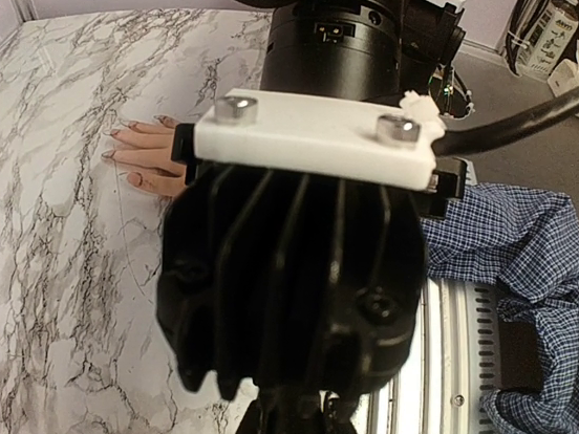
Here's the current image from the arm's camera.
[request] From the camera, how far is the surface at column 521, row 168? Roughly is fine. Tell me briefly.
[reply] Along the camera's viewing axis, the surface at column 521, row 168 is 0.41 meters out.
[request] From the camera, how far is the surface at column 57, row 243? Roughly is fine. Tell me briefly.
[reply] Along the camera's viewing axis, the surface at column 57, row 243 is 0.30 meters out.
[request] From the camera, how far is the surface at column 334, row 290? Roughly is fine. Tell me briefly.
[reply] Along the camera's viewing axis, the surface at column 334, row 290 is 0.04 meters out.
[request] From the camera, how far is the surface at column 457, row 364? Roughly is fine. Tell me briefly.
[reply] Along the camera's viewing axis, the surface at column 457, row 364 is 0.28 meters out.
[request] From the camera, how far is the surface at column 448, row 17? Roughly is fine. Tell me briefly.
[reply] Along the camera's viewing axis, the surface at column 448, row 17 is 0.32 meters out.
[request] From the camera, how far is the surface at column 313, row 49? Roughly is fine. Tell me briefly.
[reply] Along the camera's viewing axis, the surface at column 313, row 49 is 0.12 meters out.
